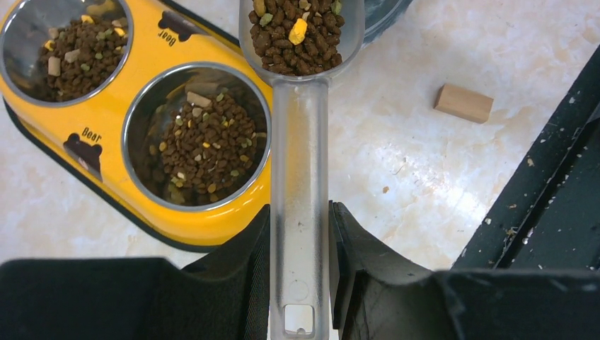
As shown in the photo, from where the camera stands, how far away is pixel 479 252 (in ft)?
0.97

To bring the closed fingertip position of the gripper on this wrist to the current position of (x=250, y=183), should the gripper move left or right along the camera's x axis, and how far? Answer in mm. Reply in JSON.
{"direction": "left", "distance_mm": 47}

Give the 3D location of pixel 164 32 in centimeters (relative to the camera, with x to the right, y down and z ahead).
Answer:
(-13.6, -13.3, 29.4)

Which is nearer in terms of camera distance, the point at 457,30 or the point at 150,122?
the point at 150,122

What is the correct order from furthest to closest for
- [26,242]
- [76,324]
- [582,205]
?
[26,242]
[582,205]
[76,324]

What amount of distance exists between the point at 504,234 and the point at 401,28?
0.779ft

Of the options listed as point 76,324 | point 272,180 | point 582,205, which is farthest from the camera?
point 582,205

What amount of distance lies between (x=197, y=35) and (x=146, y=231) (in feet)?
0.65

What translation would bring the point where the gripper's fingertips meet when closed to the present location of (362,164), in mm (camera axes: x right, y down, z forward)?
(58, -25, 158)

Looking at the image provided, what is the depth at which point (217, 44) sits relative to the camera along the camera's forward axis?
0.968 ft

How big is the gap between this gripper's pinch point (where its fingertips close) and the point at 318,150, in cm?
3.8

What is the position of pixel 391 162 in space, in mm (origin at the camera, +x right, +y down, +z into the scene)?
(87, -8, 306)

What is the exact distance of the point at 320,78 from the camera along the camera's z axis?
12.8 centimetres

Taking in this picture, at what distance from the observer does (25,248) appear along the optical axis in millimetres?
311

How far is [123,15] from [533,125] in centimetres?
44.7

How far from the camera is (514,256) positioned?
285mm

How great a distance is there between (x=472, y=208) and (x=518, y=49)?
17.8 cm

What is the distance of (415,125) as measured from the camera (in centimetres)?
31.2

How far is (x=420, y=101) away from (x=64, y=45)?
1.268 feet

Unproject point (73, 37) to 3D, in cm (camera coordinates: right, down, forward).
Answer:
(-25.1, -14.3, 32.8)

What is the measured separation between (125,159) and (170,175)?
0.04 m

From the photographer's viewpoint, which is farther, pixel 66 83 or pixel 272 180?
pixel 66 83

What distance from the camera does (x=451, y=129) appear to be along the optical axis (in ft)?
1.01

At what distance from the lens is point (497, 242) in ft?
0.97

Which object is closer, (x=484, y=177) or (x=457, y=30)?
(x=484, y=177)

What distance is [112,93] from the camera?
286 mm

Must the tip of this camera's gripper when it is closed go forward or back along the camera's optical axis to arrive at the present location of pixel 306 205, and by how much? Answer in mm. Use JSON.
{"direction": "back", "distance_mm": 29}
